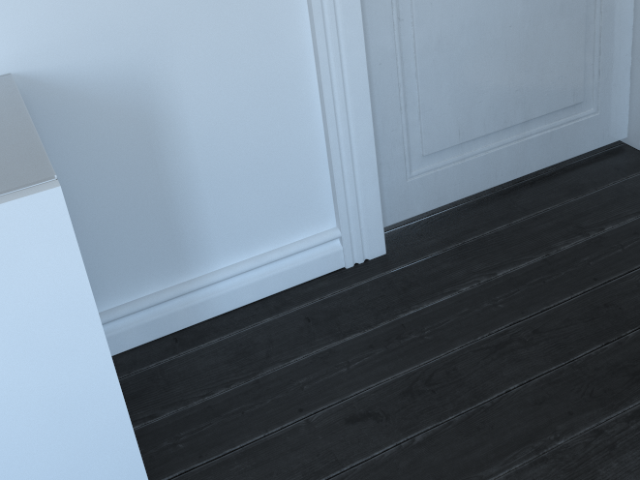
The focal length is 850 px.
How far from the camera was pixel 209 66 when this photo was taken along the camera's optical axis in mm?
1875

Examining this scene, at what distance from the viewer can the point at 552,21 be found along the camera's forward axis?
2294 millimetres

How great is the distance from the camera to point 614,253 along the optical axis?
218 cm

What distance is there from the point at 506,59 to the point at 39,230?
1.45 meters

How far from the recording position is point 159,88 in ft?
6.07

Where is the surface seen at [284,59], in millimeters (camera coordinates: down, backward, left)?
(-417, -1944, 83)

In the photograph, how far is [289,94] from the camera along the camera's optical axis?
1.99m

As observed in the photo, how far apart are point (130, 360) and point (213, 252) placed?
315 mm

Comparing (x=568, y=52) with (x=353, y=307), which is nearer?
(x=353, y=307)

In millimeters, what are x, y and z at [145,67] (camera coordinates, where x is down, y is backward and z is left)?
(-370, -1816, 373)

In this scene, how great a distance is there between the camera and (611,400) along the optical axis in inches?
69.6

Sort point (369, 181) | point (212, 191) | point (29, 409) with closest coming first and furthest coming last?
point (29, 409) → point (212, 191) → point (369, 181)

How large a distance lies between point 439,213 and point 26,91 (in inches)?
47.1

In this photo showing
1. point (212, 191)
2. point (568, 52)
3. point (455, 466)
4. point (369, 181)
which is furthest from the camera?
point (568, 52)

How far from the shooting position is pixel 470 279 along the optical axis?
217cm

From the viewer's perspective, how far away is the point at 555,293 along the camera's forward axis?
2073 mm

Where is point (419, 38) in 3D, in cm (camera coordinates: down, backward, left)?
(-52, -214, -26)

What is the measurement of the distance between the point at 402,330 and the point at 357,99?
562mm

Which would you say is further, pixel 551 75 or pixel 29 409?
pixel 551 75

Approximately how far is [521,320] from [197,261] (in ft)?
2.58

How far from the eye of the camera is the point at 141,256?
2.03 meters

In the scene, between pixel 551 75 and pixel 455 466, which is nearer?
pixel 455 466
